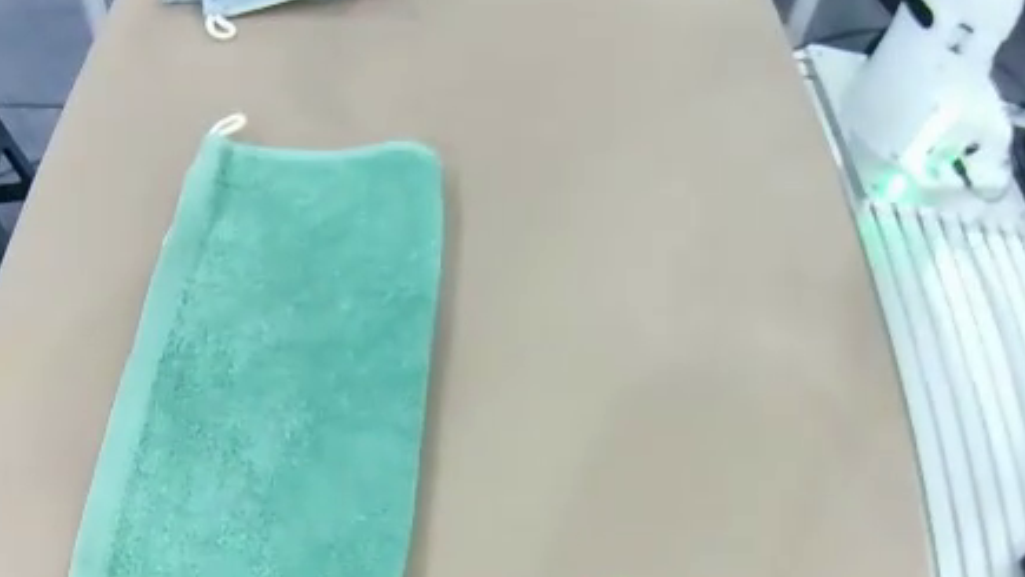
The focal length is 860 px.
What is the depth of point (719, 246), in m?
0.543
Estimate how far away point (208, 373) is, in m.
0.490
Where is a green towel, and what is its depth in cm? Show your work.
Pixel: (260, 453)
Opposite edges: (123, 372), (424, 416)
Apparent span = √((424 - 123)² + (416 - 372)²) = 304 px
Actual span ≈ 18.0 cm
Depth = focal length × actual span / apparent span = 860 × 18.0 / 304 = 50.9 cm
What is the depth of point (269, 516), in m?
0.447
